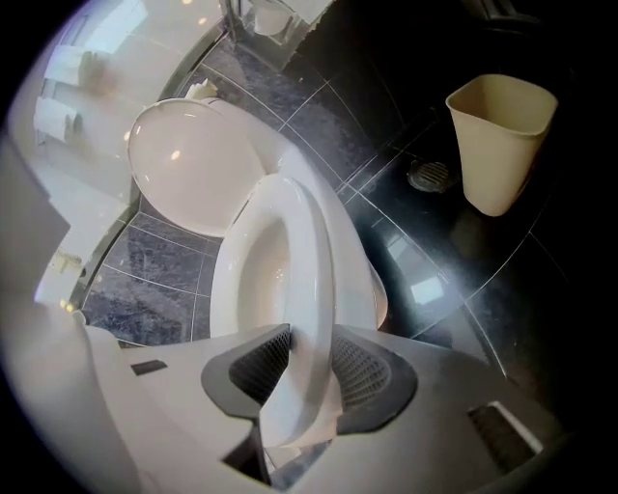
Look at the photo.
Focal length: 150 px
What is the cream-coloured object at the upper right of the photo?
A waste bin
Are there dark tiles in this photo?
Yes, there are dark tiles on the floor.
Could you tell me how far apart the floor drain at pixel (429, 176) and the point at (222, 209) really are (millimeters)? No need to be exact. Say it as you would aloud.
Seven hundred twenty-two millimetres.
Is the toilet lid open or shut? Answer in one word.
Open
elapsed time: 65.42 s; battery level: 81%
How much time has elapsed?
65.42 s
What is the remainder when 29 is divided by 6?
The remainder is 5.
